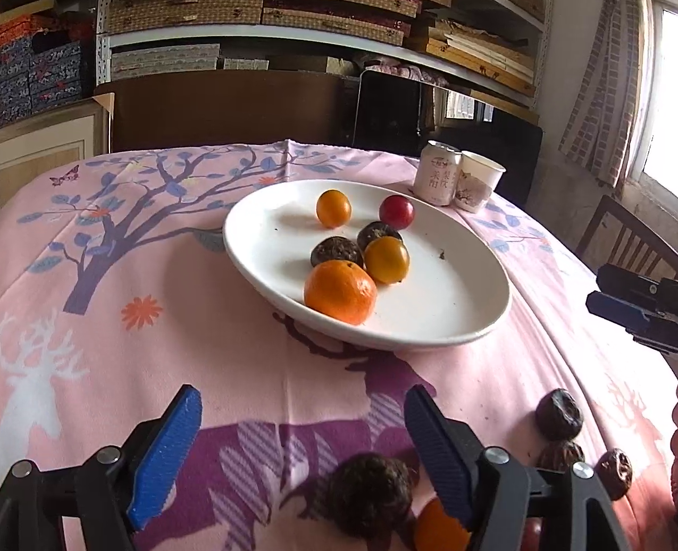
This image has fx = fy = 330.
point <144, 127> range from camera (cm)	89.7
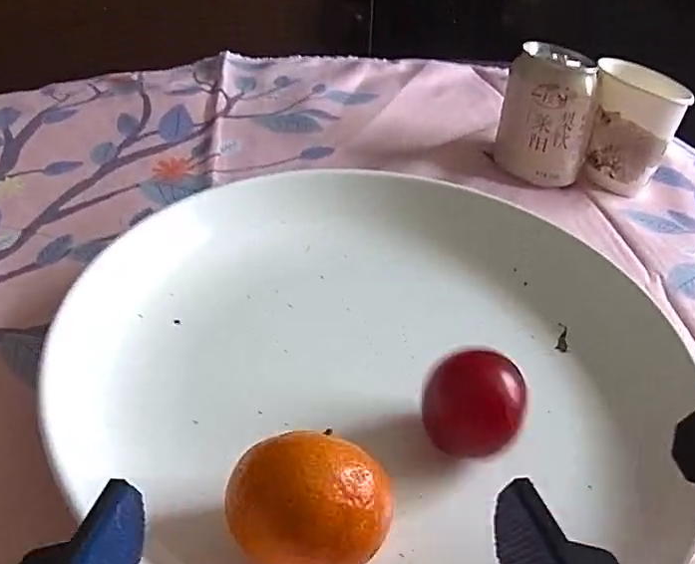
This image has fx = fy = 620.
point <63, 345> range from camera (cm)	19.8
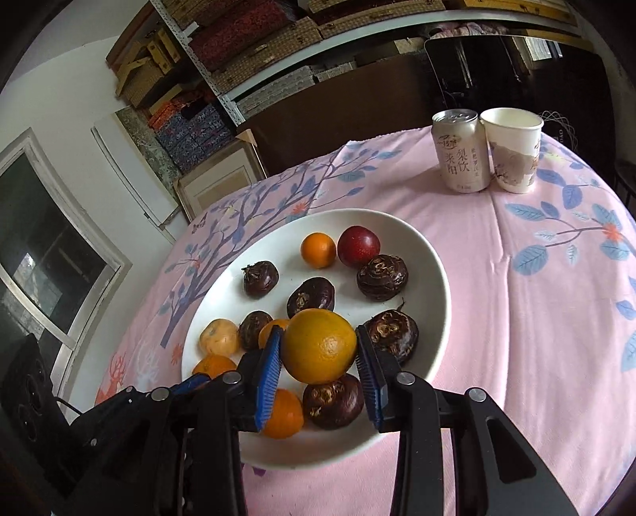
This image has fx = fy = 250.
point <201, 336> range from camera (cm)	21.8
